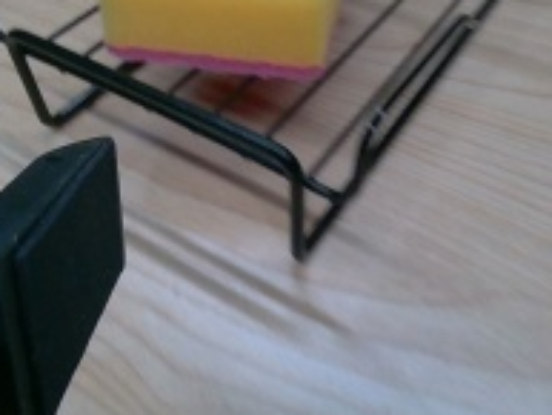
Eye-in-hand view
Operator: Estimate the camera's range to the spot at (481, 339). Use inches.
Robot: about 7 inches
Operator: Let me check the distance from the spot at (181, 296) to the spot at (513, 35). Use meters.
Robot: about 0.17 meters
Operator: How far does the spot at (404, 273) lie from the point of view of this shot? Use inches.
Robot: about 7 inches
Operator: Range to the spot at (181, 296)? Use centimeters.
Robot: about 18 centimeters
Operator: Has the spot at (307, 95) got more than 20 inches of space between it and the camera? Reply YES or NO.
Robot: NO
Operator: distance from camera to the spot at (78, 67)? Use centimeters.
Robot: about 18 centimeters
